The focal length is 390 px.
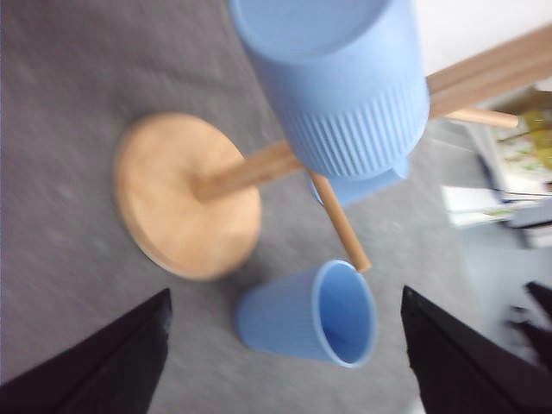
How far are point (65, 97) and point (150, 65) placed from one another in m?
0.094

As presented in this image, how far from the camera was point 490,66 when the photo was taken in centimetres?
19.7

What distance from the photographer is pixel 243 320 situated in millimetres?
361

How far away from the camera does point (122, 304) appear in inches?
11.79

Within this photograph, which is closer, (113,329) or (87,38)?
(113,329)

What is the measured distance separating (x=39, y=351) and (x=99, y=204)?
4.32 inches

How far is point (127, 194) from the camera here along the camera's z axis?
1.024ft

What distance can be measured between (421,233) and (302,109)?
0.642 m

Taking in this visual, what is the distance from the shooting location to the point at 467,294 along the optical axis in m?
0.827

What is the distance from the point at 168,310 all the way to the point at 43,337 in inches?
7.64

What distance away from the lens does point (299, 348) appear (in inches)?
12.28

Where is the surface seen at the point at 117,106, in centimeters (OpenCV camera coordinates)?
(-14.6, -8.6, 33.9)

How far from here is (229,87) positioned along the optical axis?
0.450m

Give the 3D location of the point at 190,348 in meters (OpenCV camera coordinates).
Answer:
(-0.082, 0.120, 0.330)

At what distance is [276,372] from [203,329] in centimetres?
9.8

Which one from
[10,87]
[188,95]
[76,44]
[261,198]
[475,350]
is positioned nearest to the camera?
[475,350]

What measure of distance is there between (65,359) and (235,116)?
385mm

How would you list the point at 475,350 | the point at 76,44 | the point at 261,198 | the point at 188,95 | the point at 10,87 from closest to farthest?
the point at 475,350, the point at 10,87, the point at 76,44, the point at 188,95, the point at 261,198

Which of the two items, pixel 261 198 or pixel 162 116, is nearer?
pixel 162 116

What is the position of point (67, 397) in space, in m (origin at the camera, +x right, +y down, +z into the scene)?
(-0.040, 0.035, 0.072)

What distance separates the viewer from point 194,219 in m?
0.349

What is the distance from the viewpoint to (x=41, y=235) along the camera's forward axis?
0.272 meters

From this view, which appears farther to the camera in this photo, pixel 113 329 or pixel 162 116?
pixel 162 116
